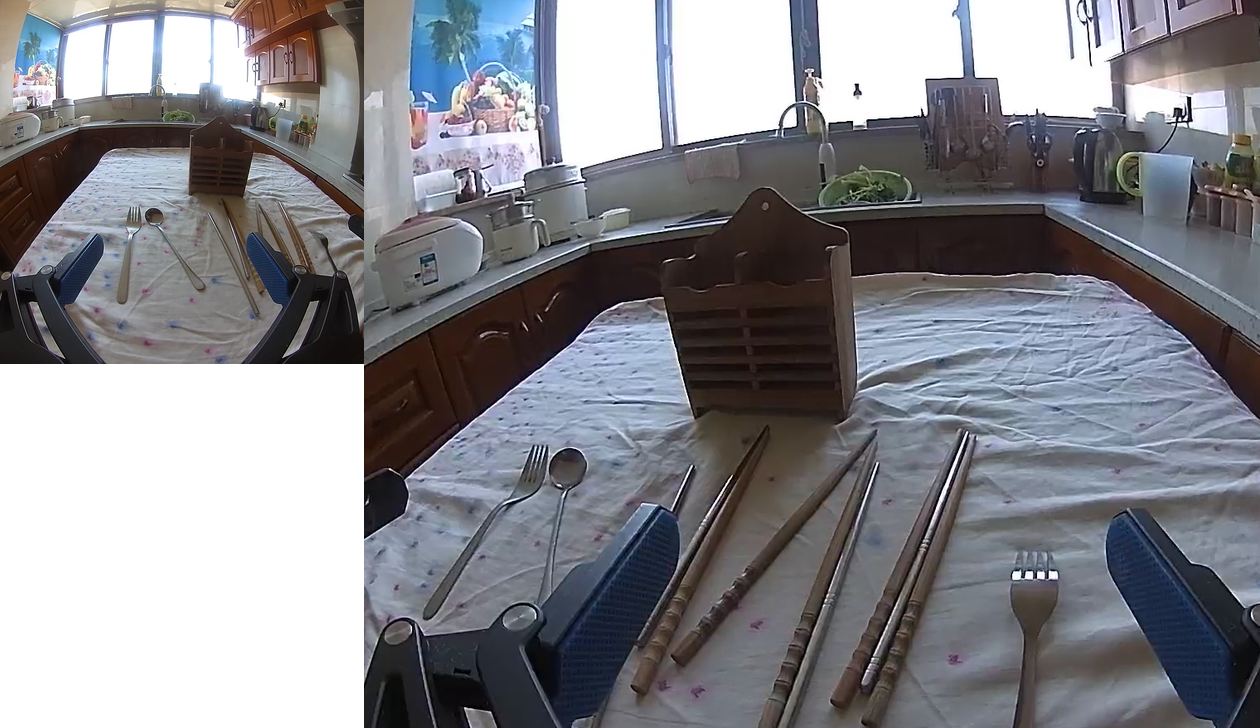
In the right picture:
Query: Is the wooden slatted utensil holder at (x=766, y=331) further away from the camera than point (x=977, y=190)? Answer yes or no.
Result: no
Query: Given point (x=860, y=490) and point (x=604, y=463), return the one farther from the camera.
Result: point (x=604, y=463)
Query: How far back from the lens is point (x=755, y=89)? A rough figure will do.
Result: 197 cm
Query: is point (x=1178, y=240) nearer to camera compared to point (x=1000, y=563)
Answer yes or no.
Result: no
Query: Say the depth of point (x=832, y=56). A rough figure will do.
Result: 184 cm
